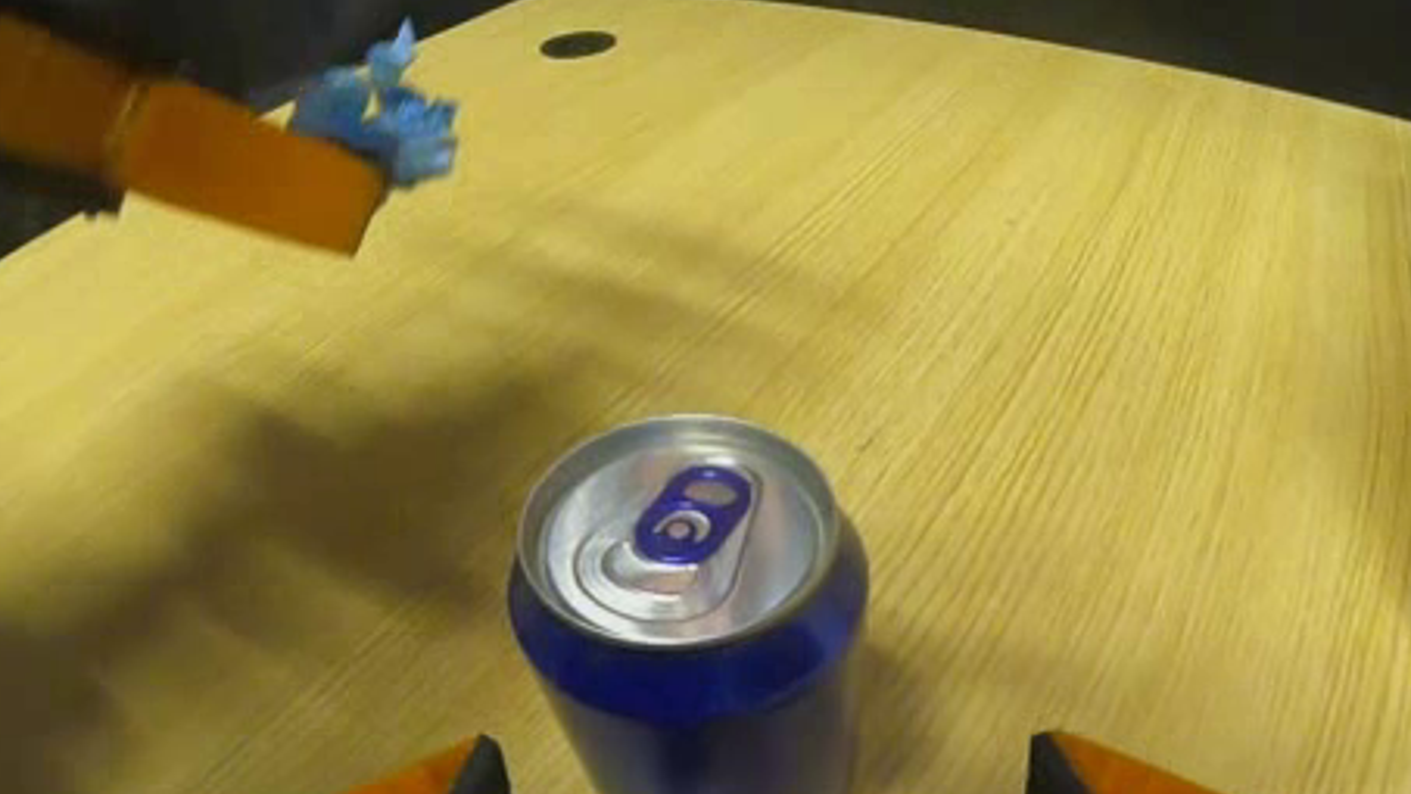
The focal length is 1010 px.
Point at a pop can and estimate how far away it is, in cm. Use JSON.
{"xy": [693, 639], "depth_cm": 14.1}
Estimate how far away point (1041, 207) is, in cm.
41.4
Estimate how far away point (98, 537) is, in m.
0.286
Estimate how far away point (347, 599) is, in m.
0.266
